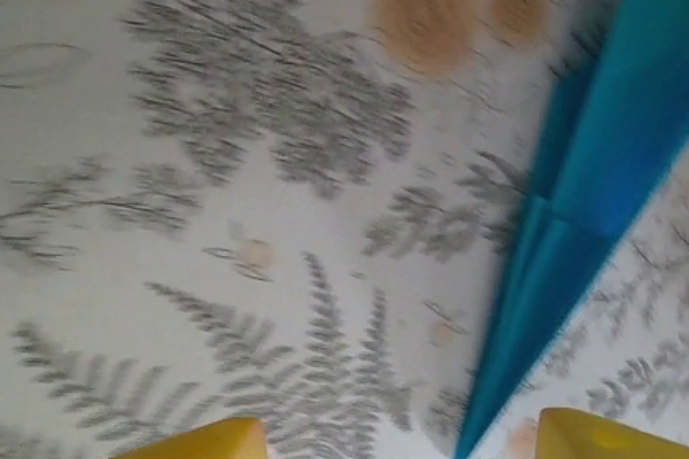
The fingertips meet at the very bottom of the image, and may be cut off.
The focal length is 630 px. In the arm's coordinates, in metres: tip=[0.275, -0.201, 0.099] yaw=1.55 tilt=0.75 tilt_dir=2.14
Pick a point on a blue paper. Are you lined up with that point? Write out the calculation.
Blue paper: at (622, 116)
Where the gripper would land if it went straight down: (198, 335)
Gap right in the image ≈ 0.156 m
Gap up in the image ≈ 0.060 m
Image right, in the arm's axes = (cos(yaw), sin(yaw)) = (cos(1.55), sin(1.55)) = (0.021, 1.000)
Image up, in the arm's axes = (-sin(yaw), cos(yaw)) = (-1.000, 0.021)
Move = gap right × image right + gap up × image up = 0.156 × (0.021, 1.000) + 0.060 × (-1.000, 0.021) = (-0.057, 0.157) m
New position = tip + move = (0.275, -0.201) + (-0.057, 0.157) = (0.218, -0.044) m
Length of the move = √((-0.057)² + 0.157²) = 0.167 m
Lined up (within 0.02 m)? 0.167 ≥ 0.02, so no
